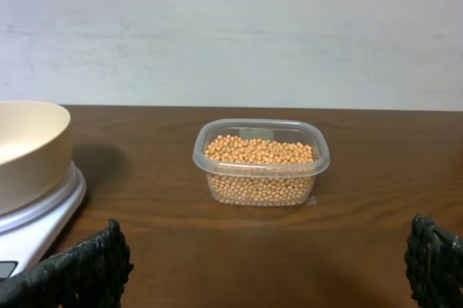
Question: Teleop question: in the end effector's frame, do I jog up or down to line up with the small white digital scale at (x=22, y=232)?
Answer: Shift down.

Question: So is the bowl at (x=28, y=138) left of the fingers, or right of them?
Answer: I'm going with left.

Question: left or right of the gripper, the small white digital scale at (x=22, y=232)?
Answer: Hmm, left.

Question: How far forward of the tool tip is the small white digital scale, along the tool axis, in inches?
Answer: 5.6 inches along the approach axis.

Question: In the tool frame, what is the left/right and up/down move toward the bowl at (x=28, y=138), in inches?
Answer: You'd move 11.4 inches left and 2.4 inches down.

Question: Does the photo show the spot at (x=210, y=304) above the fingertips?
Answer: No.

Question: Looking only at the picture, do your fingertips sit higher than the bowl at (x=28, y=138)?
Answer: No.

